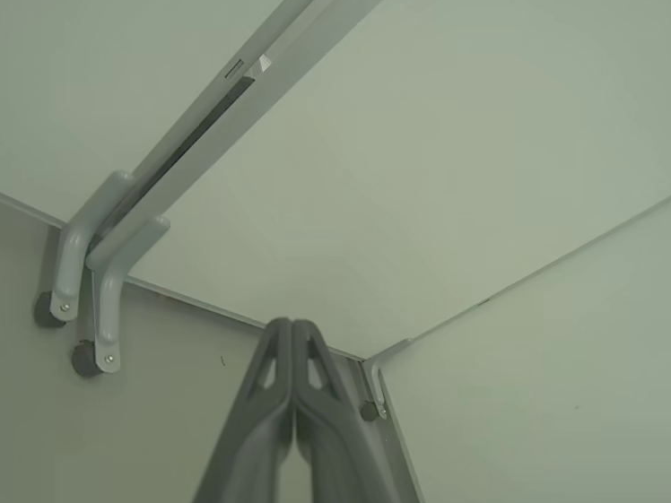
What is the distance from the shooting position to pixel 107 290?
669 mm

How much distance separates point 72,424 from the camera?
54.7 cm

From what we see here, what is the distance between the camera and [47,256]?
0.629m

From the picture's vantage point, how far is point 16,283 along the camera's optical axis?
565mm

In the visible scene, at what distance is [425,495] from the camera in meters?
1.005

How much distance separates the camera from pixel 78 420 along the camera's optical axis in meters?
0.559

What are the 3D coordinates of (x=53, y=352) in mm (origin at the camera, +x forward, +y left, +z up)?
(567, 394, -141)

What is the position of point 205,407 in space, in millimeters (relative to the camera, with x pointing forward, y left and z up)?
(778, 239, -289)

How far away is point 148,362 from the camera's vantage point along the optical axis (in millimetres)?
710

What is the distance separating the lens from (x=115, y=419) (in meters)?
0.610

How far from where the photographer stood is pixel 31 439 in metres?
0.493

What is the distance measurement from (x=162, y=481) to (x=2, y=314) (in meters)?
0.340

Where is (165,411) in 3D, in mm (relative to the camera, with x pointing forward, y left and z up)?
(699, 285, -269)
